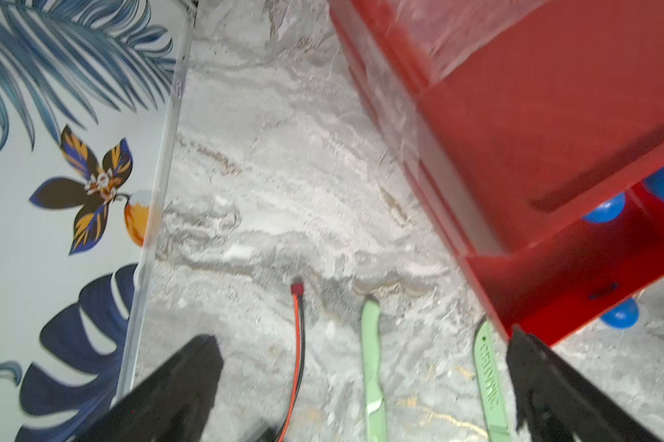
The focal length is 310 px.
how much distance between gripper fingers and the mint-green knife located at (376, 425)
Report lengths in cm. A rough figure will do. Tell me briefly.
Estimated at 27 cm.

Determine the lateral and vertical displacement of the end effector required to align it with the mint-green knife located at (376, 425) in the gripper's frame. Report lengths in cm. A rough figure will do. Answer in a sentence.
The gripper should go 1 cm to the right and 25 cm down.

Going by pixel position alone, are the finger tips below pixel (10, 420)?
No.

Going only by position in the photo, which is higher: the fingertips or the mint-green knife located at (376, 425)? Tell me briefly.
In the photo, the fingertips appear higher than the mint-green knife located at (376, 425).

